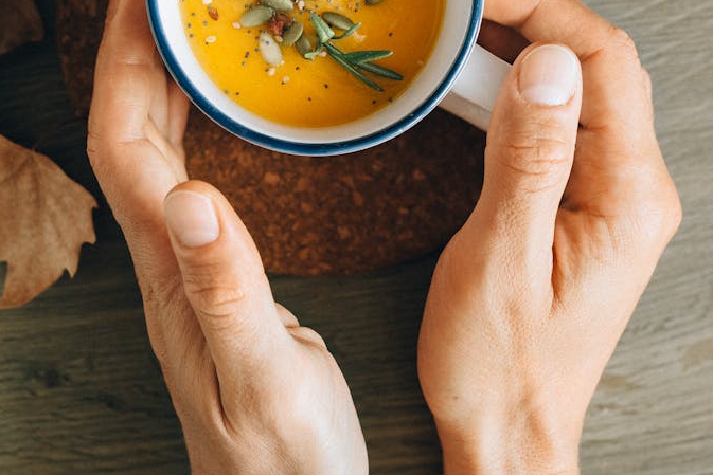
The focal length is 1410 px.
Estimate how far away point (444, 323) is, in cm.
43.9
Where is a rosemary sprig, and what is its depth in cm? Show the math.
Location: (351, 57)
Edge pixels: (312, 22), (397, 81)
Span in the image = √((397 − 312)² + (81 − 22)²) = 103 px
Physical span ≈ 3.2 cm
Distance from the camera = focal length × physical span / span in the image = 1410 × 3.2 / 103 = 43.8 cm
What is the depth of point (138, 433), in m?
0.49
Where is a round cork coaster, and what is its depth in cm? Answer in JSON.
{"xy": [392, 171], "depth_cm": 48.0}
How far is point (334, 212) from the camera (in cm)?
47.9
